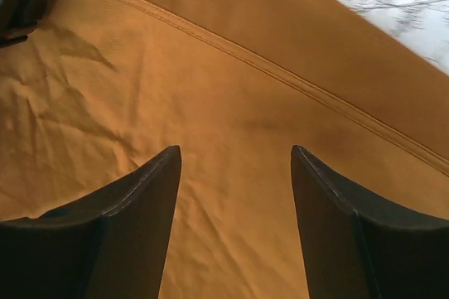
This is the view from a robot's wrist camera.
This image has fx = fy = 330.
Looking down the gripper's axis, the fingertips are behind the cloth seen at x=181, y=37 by 10 centimetres.
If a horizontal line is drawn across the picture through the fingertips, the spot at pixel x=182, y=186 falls below it.
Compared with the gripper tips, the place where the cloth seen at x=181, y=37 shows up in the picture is higher.
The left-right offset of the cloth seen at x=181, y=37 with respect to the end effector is 4 centimetres left.
